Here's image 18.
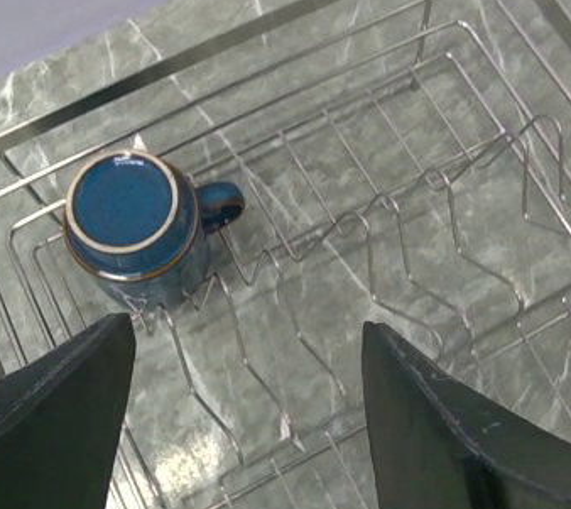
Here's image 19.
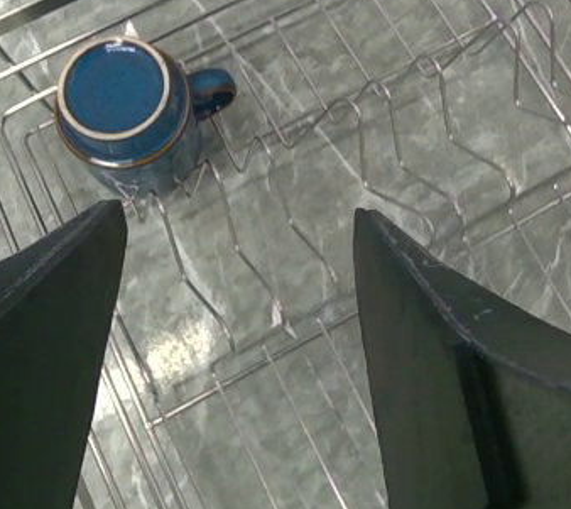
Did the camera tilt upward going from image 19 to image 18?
yes
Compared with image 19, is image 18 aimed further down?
no
